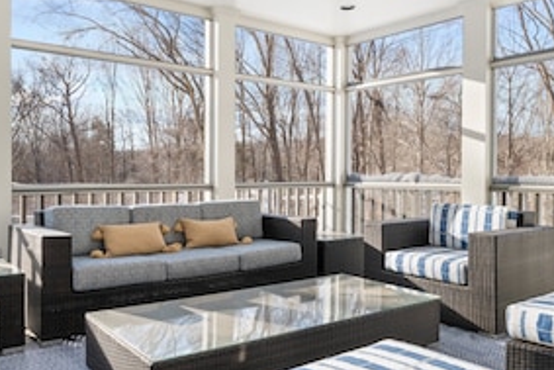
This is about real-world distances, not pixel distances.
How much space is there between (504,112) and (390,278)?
7.85ft

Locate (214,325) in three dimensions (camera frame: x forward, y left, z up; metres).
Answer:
(2.53, 0.31, -0.66)

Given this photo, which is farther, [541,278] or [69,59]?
[69,59]

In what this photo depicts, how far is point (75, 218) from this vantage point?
3.78 metres

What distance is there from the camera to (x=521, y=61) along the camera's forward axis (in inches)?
211

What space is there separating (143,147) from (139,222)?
4.61 ft

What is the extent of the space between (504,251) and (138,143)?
11.1ft

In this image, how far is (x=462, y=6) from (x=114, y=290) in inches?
175

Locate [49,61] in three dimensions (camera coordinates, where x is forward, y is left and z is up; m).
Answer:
(4.70, 2.06, 1.11)

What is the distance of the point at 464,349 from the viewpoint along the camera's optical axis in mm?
3330

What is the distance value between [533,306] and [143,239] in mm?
2528

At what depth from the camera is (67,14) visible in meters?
4.79

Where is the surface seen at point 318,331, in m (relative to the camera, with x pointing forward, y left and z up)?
(2.52, -0.17, -0.67)

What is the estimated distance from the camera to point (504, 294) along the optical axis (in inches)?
142

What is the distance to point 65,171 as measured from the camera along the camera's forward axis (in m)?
4.81

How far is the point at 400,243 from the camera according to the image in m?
4.38

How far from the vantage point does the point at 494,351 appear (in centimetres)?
330

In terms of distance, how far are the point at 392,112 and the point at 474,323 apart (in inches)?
136

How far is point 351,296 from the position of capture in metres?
3.10

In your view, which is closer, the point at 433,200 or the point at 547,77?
the point at 547,77

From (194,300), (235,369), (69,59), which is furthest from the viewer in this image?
(69,59)

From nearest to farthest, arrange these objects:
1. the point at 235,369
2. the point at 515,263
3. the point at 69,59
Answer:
the point at 235,369
the point at 515,263
the point at 69,59
